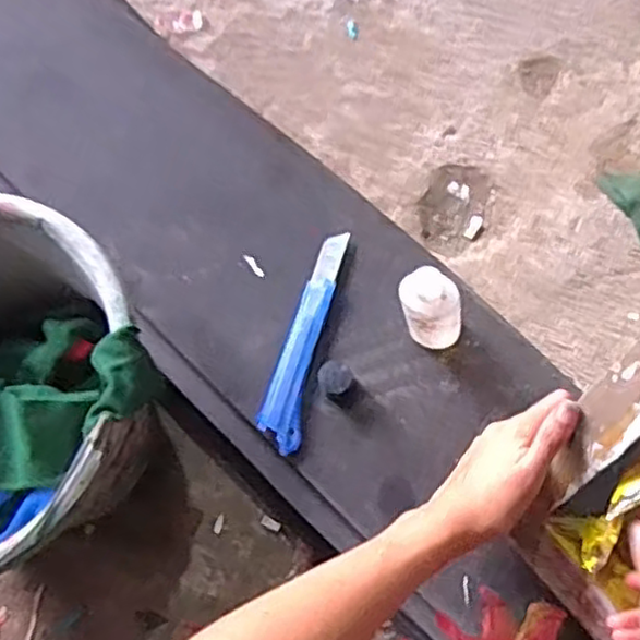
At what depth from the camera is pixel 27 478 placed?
21.08 inches

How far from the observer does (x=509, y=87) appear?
71.0 cm

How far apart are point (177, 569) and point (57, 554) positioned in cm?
9.6

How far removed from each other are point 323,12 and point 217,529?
0.489 m

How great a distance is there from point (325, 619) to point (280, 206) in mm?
363

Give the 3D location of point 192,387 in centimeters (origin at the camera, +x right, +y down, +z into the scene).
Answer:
(-9.5, 5.4, 59.4)

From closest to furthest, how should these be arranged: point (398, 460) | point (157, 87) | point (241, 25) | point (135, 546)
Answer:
point (398, 460) → point (135, 546) → point (157, 87) → point (241, 25)

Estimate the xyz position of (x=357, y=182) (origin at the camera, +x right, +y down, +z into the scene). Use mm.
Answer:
(35, -118, 700)

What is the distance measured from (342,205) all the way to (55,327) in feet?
0.750

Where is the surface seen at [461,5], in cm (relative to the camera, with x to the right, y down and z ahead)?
(13.6, -28.9, 74.8)

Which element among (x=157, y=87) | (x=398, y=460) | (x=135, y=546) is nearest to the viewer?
(x=398, y=460)

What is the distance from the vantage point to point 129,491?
2.039 feet

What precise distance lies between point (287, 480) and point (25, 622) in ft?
0.790

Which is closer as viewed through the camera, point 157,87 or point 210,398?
point 210,398

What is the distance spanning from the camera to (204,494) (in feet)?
2.010

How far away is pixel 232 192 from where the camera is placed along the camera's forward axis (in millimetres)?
630

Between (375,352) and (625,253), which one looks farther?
(625,253)

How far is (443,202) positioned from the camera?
683 mm

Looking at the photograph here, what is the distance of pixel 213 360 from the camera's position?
59.3cm

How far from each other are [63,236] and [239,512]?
0.239 meters

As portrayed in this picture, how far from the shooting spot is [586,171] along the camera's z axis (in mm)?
667

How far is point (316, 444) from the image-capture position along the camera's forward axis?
0.558 m

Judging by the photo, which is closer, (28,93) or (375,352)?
(375,352)
